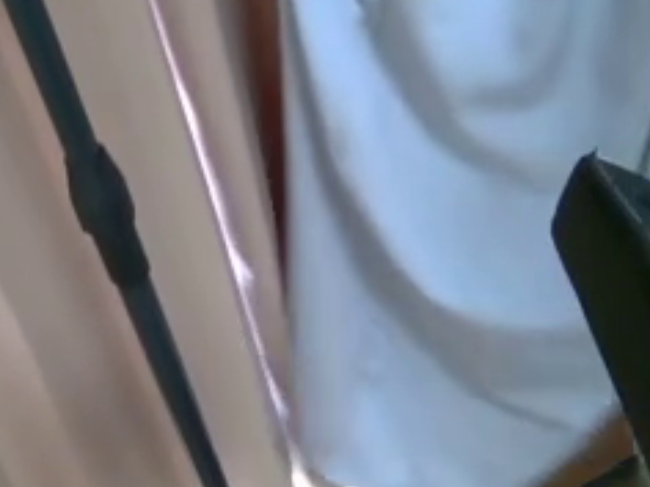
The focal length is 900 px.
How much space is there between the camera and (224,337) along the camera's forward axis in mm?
852

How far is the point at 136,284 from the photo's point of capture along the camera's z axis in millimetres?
406

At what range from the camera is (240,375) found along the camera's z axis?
0.895 meters

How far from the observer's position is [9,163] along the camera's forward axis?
2.124 feet

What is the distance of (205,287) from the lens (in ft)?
2.622
